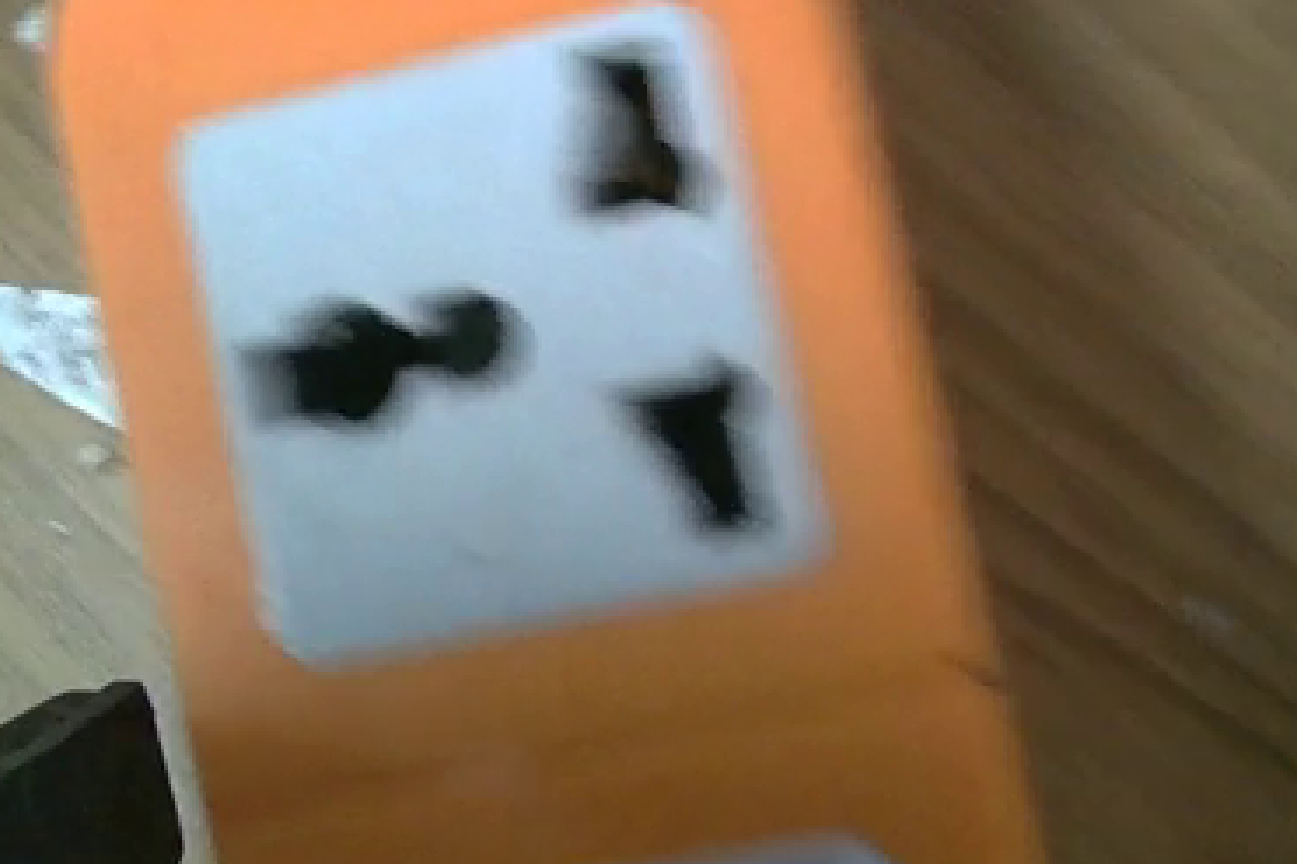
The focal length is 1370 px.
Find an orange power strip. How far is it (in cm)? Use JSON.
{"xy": [557, 536], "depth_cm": 8.0}
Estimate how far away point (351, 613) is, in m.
0.08
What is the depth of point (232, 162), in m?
0.08
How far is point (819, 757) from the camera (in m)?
0.08
